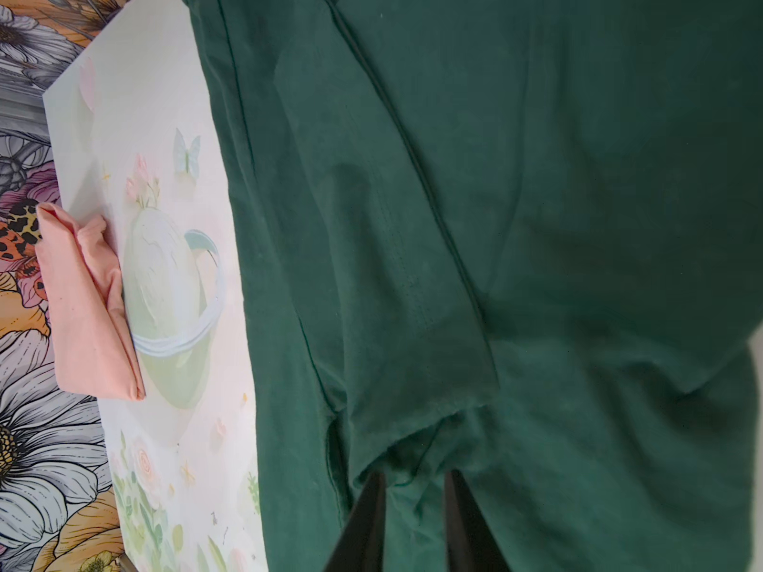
Q1. Estimate the left/right move needed to align the gripper with the green cloth at pixel (558, 198). A rough figure will do.
A1. Lining my fingers up with the green cloth at pixel (558, 198) takes a sideways move of 5 cm to the right.

Q2. How far does the hand have to reach forward to get level with the green cloth at pixel (558, 198)? A rough figure will do.
A2. In the gripper's forward direction, the gap from the tips to the green cloth at pixel (558, 198) measures 6 cm.

